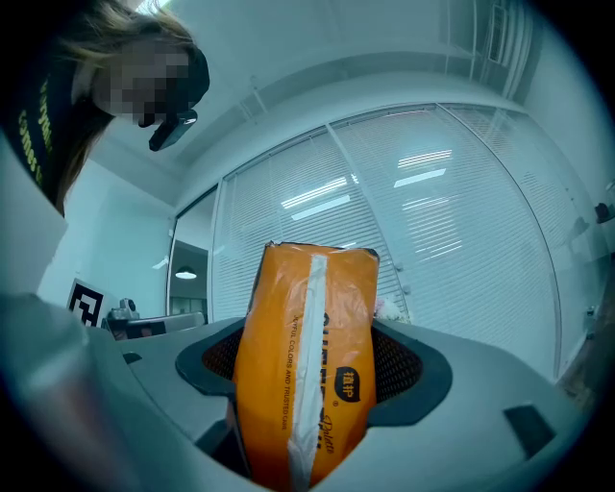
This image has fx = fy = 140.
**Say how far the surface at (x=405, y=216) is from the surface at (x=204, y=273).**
Roughly 59.9 inches

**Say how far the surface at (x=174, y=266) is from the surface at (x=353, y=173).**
Roughly 74.4 inches

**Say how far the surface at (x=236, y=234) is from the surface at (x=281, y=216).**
Roughly 13.8 inches

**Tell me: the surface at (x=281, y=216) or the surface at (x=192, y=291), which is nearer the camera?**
The surface at (x=281, y=216)

